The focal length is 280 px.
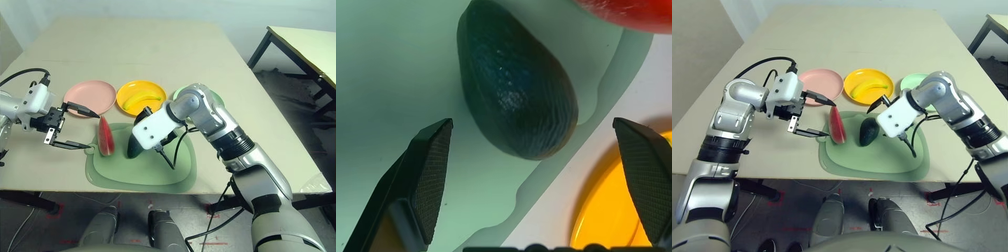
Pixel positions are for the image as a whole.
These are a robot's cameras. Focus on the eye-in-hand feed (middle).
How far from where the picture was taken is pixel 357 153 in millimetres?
162

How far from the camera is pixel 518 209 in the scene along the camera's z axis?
0.208m

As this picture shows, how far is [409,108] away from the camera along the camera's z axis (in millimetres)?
166

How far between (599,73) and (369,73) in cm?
15.6

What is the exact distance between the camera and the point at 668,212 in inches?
3.27

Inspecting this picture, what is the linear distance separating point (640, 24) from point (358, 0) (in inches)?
6.90

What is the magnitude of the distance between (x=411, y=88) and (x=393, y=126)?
0.025 metres

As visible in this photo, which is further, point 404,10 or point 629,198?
point 629,198

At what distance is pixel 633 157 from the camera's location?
0.354 feet

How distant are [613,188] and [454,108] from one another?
0.150 metres

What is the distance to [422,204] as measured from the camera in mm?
92

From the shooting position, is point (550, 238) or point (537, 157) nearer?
point (537, 157)

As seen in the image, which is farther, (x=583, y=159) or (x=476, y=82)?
(x=583, y=159)

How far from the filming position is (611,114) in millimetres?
218

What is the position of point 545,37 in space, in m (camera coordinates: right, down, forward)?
(0.028, -0.060, 0.184)

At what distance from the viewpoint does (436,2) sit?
0.510 ft

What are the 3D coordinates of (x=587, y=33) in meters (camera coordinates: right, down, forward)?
(0.060, -0.066, 0.194)

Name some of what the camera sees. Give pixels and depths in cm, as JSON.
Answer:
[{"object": "mat", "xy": [360, 47], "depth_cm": 14.8}, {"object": "avocado", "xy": [514, 87], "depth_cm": 14.7}]
